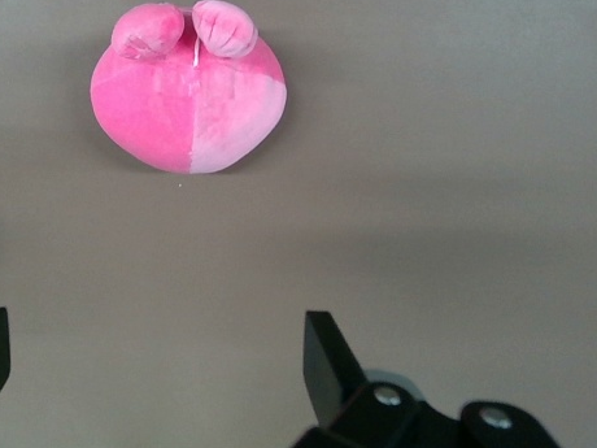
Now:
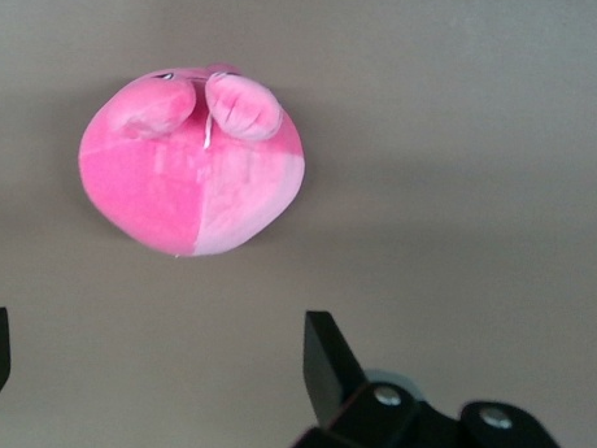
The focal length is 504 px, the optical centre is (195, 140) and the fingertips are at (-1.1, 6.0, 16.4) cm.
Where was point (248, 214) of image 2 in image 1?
[235, 129]
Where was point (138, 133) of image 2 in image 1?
[136, 50]
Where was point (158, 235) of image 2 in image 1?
[159, 149]
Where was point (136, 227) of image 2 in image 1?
[140, 144]
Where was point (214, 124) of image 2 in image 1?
[201, 45]
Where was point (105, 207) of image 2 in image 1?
[114, 129]
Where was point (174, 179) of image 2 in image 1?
[170, 96]
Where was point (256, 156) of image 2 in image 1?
[239, 75]
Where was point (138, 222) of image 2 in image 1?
[141, 138]
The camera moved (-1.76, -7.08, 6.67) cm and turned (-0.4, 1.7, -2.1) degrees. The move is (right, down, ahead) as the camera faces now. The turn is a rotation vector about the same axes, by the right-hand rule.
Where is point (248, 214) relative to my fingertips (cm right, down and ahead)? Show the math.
Same point in image 1: (235, 129)
Lens distortion: small
With the camera's turn undone = (235, 129) rotated by (0.4, -1.7, 2.1) degrees = (220, 127)
Parallax in y = 127 - 214 = -87 px
Pixels from centre = 127 - 140 = -13 px
Depth = (focal length * move down - pixels from centre * move ahead) / parallax = (504 * (-7.08) - (-13) * 6.67) / (-87) = (-3568.32 - (-86.71)) / (-87) = -3481.61 / (-87) = 40.0 cm
Right of the camera = (x - centre x) * depth / focal length = (248 - 195) * 40.0 / 504 = 4.2 cm
Down from the camera = (y - centre y) * depth / focal length = (214 - 140) * 40.0 / 504 = 5.9 cm
Offset = (right, down, depth) - fingertips = (4.2, 5.9, 40.0) - (-1.1, 6.0, 16.4) = (5.3, -0.1, 23.6) cm
Would closing now pinch that exact spot? no
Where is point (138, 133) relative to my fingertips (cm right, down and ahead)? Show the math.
Same point in image 1: (136, 50)
Lens distortion: small
With the camera's turn undone = (136, 50) rotated by (0.4, -1.7, 2.1) degrees = (124, 44)
Parallax in y = 44 - 133 = -89 px
Pixels from centre = 44 - 140 = -96 px
Depth = (focal length * move down - pixels from centre * move ahead) / parallax = (504 * (-7.08) - (-96) * 6.67) / (-89) = (-3568.32 - (-640.32)) / (-89) = -2928 / (-89) = 32.9 cm
Right of the camera = (x - centre x) * depth / focal length = (138 - 195) * 32.9 / 504 = -3.7 cm
Down from the camera = (y - centre y) * depth / focal length = (133 - 140) * 32.9 / 504 = -0.5 cm
Offset = (right, down, depth) - fingertips = (-3.7, -0.5, 32.9) - (-1.1, 6.0, 16.4) = (-2.6, -6.5, 16.5) cm
Would closing now pinch that exact spot? no
